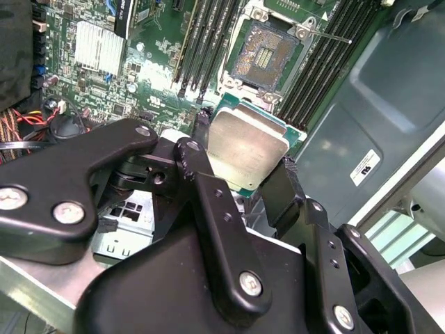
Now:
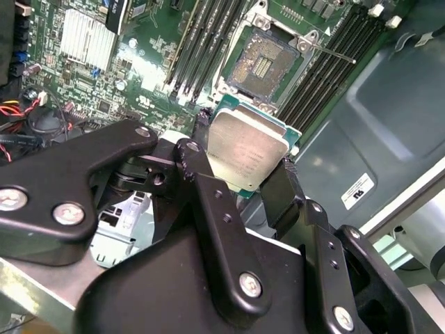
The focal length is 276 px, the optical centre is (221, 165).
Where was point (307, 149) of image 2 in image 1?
[315, 134]
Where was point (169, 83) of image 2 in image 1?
[176, 82]
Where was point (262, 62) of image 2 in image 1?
[263, 53]
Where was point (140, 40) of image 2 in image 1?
[147, 44]
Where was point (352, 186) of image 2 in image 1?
[360, 163]
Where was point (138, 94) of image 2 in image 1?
[149, 94]
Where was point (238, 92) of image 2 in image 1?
[242, 84]
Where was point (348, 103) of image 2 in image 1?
[351, 84]
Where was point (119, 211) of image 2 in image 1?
[140, 207]
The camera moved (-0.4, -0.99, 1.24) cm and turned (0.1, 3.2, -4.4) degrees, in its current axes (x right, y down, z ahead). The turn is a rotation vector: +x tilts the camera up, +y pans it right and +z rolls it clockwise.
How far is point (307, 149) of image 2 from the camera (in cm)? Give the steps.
Match in image 1: (315, 134)
Lens distortion: small
Without the rotation = (315, 134) rotated by (-0.1, -3.2, 4.4) degrees = (300, 142)
Disparity in x = 300 - 307 = -7 px, too small to triangulate
Estimated depth ≈ 31.6 cm
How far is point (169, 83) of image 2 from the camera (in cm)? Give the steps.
Match in image 1: (176, 82)
Lens distortion: small
Without the rotation = (176, 82) rotated by (-0.1, -3.2, 4.4) degrees = (167, 78)
Disparity in y = 78 - 83 = -5 px, too small to triangulate
Estimated depth ≈ 27.9 cm
